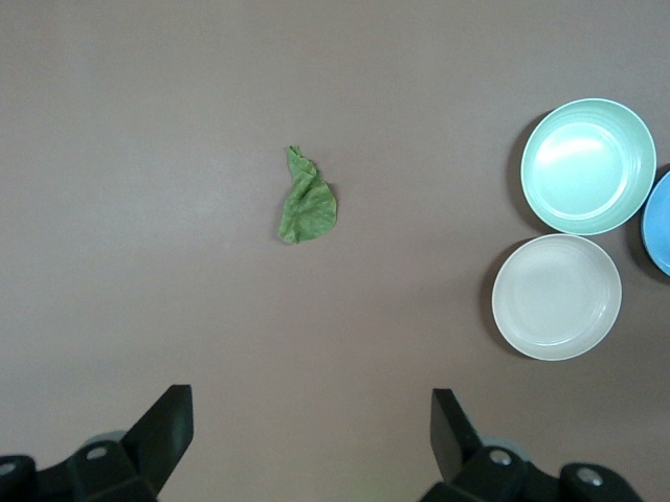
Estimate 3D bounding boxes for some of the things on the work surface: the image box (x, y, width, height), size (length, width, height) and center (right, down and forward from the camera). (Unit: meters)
- green leaf: [278, 145, 59, 99]; [0.140, 0.081, 0.024]; [-0.037, -0.080, 0.613] m

